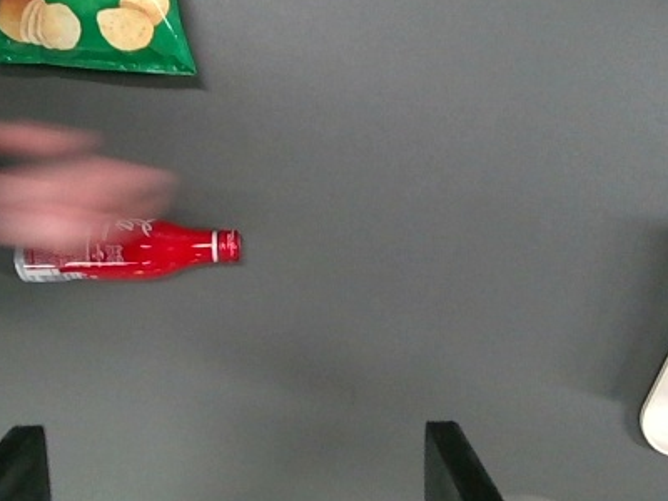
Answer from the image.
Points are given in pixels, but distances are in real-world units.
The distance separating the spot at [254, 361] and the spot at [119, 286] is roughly 0.141 m.
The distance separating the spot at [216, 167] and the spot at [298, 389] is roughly 0.219 m.
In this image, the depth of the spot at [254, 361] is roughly 0.598 m.
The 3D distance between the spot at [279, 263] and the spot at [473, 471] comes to 0.458 m.
